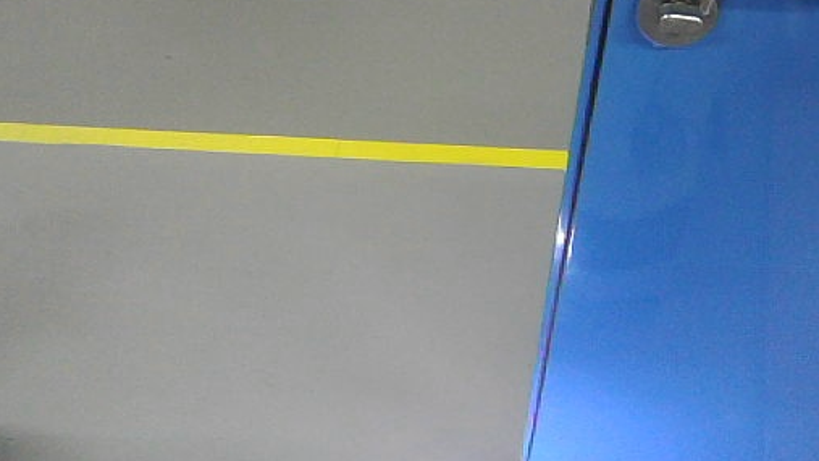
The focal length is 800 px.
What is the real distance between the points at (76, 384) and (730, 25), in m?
1.302
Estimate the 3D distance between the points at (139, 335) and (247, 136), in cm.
50.9
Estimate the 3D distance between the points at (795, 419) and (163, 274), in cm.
116.8
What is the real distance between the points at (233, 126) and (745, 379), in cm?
130.3
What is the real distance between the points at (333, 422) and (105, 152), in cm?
86.3
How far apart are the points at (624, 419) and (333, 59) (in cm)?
124.4
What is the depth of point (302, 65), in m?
1.946
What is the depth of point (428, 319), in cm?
147.7
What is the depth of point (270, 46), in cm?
201.9
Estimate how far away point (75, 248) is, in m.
1.617
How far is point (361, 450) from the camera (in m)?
1.324
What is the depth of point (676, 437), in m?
1.040
